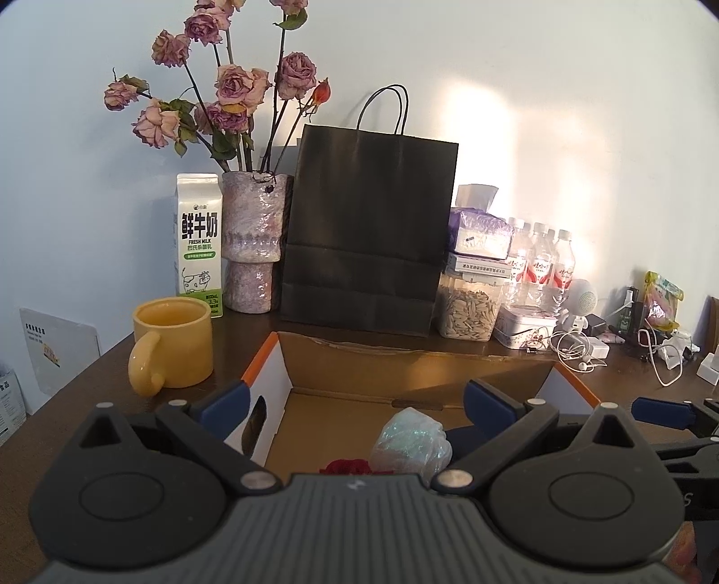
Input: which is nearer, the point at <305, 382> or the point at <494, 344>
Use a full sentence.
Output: Of the point at <494, 344> and the point at <305, 382>, the one nearer the lens is the point at <305, 382>.
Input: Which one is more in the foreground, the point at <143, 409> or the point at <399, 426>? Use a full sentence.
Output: Comparing the point at <143, 409> and the point at <399, 426>, the smaller distance from the camera belongs to the point at <399, 426>.
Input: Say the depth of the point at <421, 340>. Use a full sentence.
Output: Seen from the camera, the point at <421, 340> lies at a depth of 54.2 centimeters.
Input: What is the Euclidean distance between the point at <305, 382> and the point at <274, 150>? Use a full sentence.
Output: The real-world distance between the point at <305, 382> and the point at <274, 150> is approximately 41.6 centimeters.
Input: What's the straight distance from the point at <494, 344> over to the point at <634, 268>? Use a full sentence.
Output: The distance from the point at <494, 344> to the point at <634, 268> is 49.7 centimeters.
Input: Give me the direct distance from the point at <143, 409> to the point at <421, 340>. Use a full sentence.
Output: From the point at <143, 409> to the point at <421, 340> it is 41.8 centimeters.
